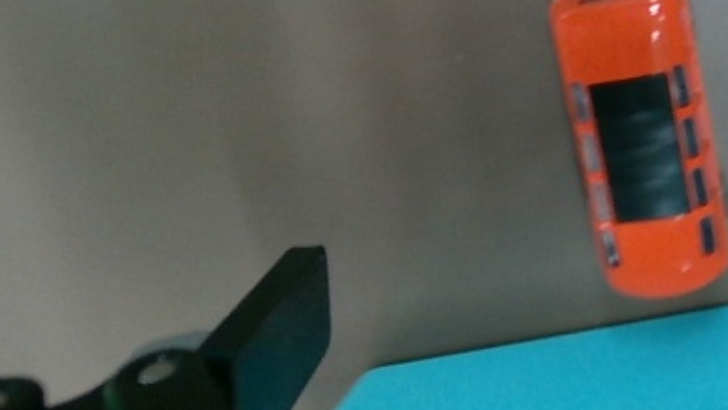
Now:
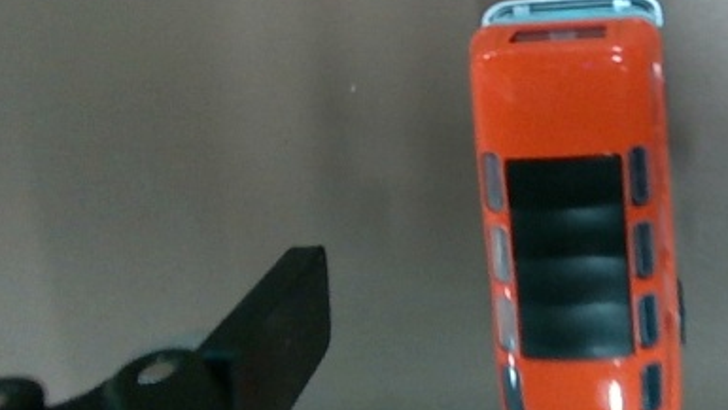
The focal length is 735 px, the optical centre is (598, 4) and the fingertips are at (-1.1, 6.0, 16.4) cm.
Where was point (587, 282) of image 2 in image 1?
[652, 165]
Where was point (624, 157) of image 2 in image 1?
[669, 75]
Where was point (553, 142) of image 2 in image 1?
[617, 70]
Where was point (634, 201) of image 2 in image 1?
[679, 104]
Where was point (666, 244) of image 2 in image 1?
[706, 132]
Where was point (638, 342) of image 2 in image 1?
[693, 203]
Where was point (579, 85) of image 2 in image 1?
[630, 29]
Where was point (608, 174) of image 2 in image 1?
[659, 87]
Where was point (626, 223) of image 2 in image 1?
[675, 120]
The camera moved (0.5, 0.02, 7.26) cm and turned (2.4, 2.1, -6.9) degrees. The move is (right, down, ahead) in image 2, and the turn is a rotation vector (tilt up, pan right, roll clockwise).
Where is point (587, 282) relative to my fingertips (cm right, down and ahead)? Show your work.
In image 1: (652, 165)
Lens distortion: small
Corrected for the turn = (652, 165) rotated by (-2.4, -2.1, 6.9) degrees = (604, 201)
Shift in y = 201 - 282 = -81 px
Pixels from centre = 201 - 4 = 197 px
Depth = (focal length * move down - pixels from centre * move ahead) / shift = (735 * 0.02 - 197 * 7.26) / (-81) = (14.7 - 1430.22) / (-81) = -1415.52 / (-81) = 17.5 cm
Right of the camera = (x - centre x) * depth / focal length = (587 - 598) * 17.5 / 735 = -0.3 cm
Down from the camera = (y - centre y) * depth / focal length = (282 - 4) * 17.5 / 735 = 6.6 cm
From the fingertips = (right, down, depth) - fingertips = (-0.3, 6.6, 17.5) - (-1.1, 6.0, 16.4) = (0.8, 0.6, 1.1) cm
Would the fingertips close on that exact spot? maybe
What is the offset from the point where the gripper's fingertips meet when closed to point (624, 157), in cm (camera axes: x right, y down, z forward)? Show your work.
In image 1: (669, 75)
Lens distortion: small
Corrected for the turn = (669, 75) rotated by (-2.4, -2.1, 6.9) degrees = (631, 112)
Shift in y = 112 - 157 = -45 px
Pixels from centre = 112 - 4 = 108 px
Depth = (focal length * move down - pixels from centre * move ahead) / shift = (735 * 0.02 - 108 * 7.26) / (-45) = (14.7 - 784.08) / (-45) = -769.38 / (-45) = 17.1 cm
Right of the camera = (x - centre x) * depth / focal length = (624 - 598) * 17.1 / 735 = 0.6 cm
Down from the camera = (y - centre y) * depth / focal length = (157 - 4) * 17.1 / 735 = 3.6 cm
From the fingertips = (right, down, depth) - fingertips = (0.6, 3.6, 17.1) - (-1.1, 6.0, 16.4) = (1.7, -2.4, 0.7) cm
Would the fingertips close on that exact spot? no
